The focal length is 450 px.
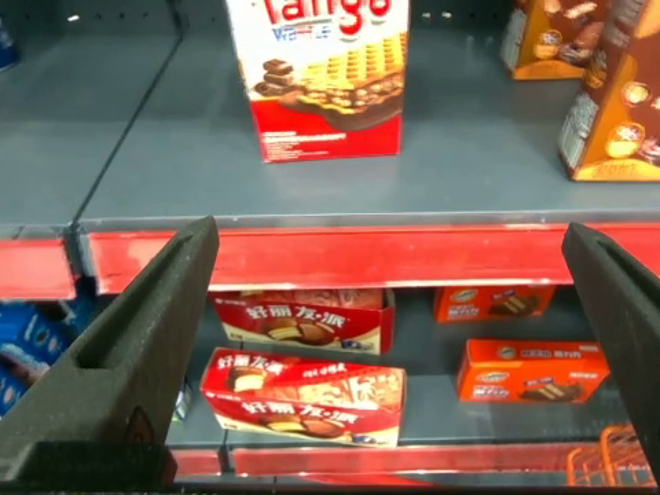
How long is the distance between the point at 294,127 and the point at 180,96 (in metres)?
0.14

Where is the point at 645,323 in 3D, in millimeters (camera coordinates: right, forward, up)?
(63, 84, -15)

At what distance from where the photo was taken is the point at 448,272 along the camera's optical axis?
0.28 m

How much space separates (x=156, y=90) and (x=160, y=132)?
0.216ft

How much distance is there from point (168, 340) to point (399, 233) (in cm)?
19.9

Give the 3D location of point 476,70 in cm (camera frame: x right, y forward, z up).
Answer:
(13.4, 39.7, 16.1)

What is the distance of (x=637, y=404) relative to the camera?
8.7cm

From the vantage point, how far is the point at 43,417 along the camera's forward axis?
6.8 cm

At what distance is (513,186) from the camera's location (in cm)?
28.7

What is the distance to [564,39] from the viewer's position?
35.5cm

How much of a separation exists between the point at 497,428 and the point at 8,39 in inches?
26.94

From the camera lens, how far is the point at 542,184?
11.28 inches

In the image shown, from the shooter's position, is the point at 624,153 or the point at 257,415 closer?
the point at 624,153

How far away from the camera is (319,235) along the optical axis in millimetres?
277

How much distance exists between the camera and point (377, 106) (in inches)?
11.29

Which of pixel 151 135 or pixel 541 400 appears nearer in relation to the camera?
pixel 151 135

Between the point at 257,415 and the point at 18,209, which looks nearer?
the point at 18,209

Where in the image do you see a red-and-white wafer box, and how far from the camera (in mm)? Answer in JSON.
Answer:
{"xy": [330, 76], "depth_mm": 272}
